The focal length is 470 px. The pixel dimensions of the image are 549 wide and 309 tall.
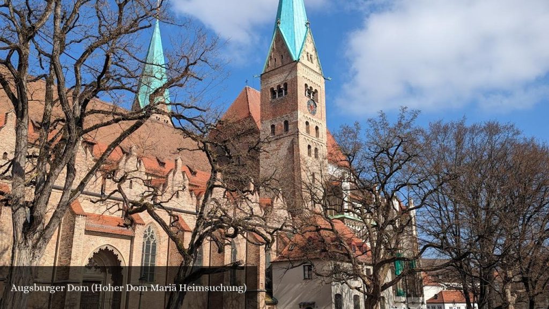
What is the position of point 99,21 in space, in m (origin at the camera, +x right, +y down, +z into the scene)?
(-3.88, -2.96, 10.51)

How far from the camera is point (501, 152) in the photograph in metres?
22.8

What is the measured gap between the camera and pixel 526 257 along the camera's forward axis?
19.4 metres

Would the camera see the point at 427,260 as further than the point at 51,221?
Yes

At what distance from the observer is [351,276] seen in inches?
800

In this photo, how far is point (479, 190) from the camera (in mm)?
21531

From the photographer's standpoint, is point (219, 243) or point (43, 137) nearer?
point (43, 137)

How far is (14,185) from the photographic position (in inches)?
351

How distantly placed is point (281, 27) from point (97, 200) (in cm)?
3701

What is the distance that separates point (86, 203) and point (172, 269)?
18.7 feet

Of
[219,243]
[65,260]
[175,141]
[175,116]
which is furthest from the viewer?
[175,141]

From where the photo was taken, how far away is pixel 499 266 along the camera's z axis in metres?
20.3

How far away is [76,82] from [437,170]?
51.7 feet

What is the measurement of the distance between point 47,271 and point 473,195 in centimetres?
1890

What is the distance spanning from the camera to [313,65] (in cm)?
4616

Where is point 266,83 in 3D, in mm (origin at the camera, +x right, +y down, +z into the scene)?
(-754, -6892, 45875)

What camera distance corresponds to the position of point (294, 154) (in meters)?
41.1

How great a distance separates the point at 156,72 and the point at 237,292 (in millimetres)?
19516

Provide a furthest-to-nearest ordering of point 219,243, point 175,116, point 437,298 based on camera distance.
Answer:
point 437,298, point 219,243, point 175,116

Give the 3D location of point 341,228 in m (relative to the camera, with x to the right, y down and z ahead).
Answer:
(4.96, 5.44, 34.88)

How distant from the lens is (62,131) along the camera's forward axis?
12141 mm

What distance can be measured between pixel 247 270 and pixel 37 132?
14.4m

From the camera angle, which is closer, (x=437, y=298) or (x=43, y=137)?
(x=43, y=137)
